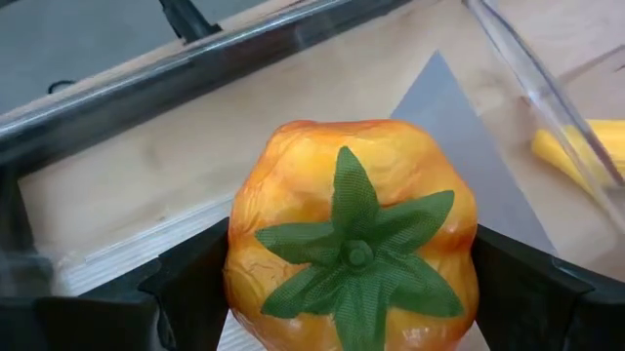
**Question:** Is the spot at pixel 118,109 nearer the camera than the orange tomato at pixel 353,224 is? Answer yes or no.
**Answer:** no

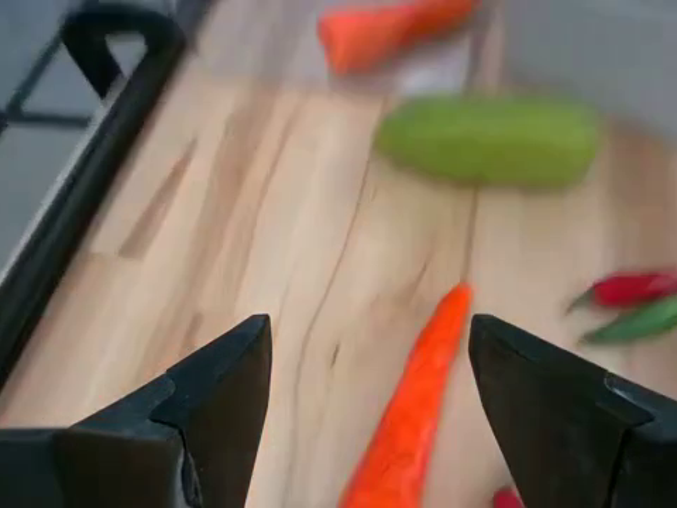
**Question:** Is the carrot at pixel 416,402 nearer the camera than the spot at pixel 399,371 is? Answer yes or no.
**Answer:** yes

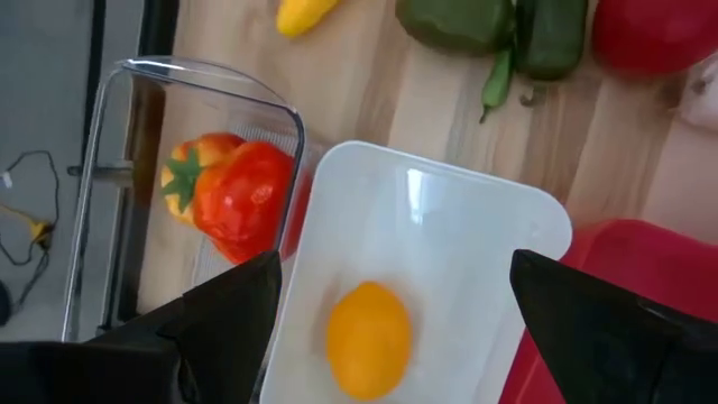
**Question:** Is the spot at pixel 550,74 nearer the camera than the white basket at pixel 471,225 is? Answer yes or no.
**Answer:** yes

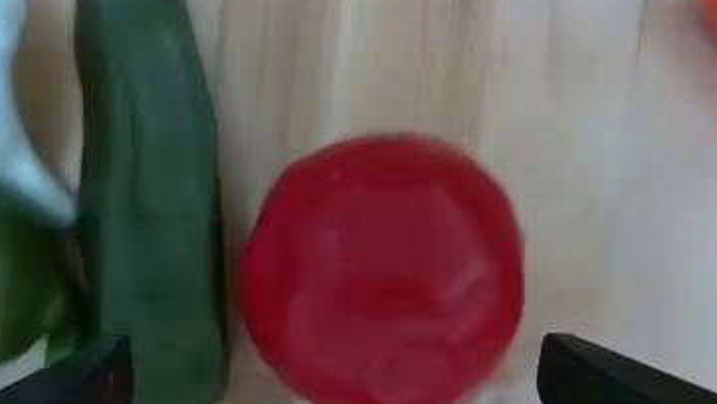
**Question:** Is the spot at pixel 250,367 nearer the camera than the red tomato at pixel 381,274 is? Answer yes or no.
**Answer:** no

